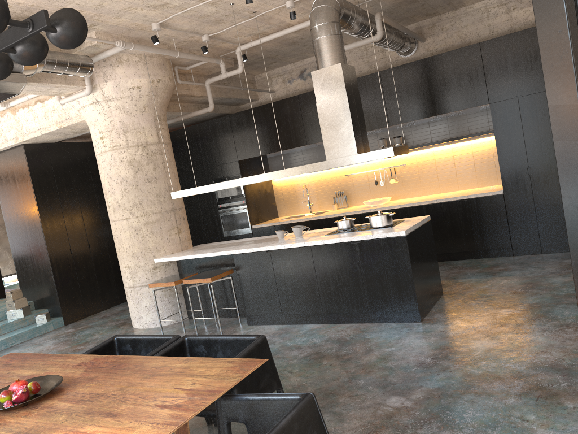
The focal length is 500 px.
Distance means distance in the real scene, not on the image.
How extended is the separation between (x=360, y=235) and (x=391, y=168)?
12.8 feet

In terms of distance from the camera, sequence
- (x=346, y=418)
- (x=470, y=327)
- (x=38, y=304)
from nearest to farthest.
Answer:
(x=346, y=418)
(x=470, y=327)
(x=38, y=304)

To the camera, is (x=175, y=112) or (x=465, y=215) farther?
(x=175, y=112)

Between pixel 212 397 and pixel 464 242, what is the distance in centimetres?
592

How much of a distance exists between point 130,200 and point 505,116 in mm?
5260

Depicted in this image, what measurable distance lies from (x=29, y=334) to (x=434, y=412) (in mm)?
6652

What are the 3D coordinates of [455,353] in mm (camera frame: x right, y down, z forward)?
(1377, 1129, 4146)

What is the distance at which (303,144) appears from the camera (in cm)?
845

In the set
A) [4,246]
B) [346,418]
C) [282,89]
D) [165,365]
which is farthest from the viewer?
[4,246]

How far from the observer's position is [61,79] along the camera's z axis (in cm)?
612

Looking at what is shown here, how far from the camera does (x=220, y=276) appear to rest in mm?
6089

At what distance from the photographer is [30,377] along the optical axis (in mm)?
3133

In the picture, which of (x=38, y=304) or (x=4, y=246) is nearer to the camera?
(x=38, y=304)

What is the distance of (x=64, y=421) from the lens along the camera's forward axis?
7.70ft

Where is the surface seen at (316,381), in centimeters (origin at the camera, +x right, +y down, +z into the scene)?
(22, 135, 411)

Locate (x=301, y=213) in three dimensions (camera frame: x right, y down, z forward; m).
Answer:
(0.24, -0.07, 9.86)

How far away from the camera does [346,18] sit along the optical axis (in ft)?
19.1

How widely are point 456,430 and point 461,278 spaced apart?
3.70m

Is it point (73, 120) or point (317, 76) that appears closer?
point (317, 76)

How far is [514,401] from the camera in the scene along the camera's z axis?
10.6ft

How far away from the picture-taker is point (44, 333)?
7900 millimetres

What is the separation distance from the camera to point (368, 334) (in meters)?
5.01

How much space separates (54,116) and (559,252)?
738 centimetres
